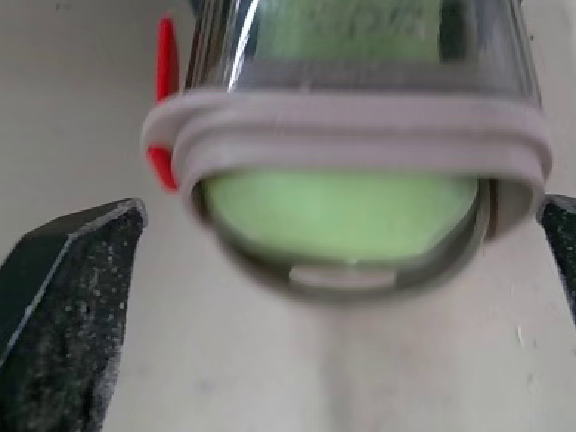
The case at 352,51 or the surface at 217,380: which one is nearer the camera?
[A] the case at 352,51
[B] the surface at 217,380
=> [A] the case at 352,51
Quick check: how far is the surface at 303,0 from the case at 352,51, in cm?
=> 1.5 cm
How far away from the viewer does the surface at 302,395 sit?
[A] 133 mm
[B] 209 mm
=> [A] 133 mm
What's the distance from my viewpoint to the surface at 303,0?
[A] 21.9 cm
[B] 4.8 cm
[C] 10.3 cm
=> [C] 10.3 cm
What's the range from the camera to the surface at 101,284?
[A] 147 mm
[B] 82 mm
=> [B] 82 mm
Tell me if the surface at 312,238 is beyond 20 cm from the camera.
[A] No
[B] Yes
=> [A] No
